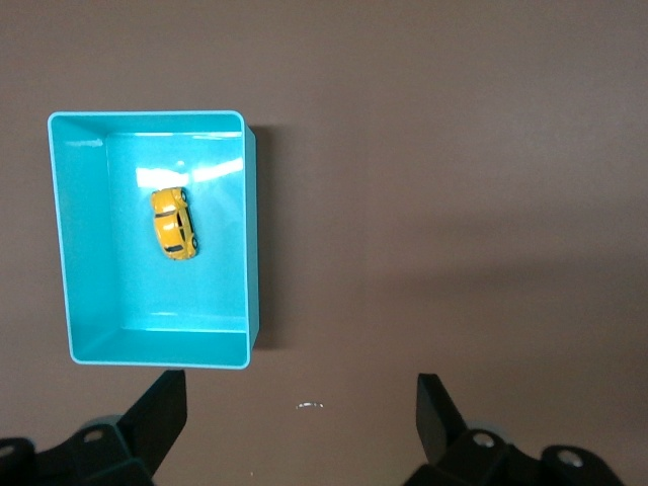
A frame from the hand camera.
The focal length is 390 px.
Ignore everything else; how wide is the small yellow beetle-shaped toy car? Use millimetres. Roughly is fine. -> Close to 48 mm.
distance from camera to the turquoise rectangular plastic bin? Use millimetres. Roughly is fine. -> Its depth is about 526 mm.
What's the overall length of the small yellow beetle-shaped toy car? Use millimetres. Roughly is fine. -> Best guess, 103 mm.
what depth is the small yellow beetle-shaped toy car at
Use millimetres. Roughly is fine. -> 547 mm or so.
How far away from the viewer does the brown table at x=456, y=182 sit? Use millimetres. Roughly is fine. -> Looks like 558 mm.
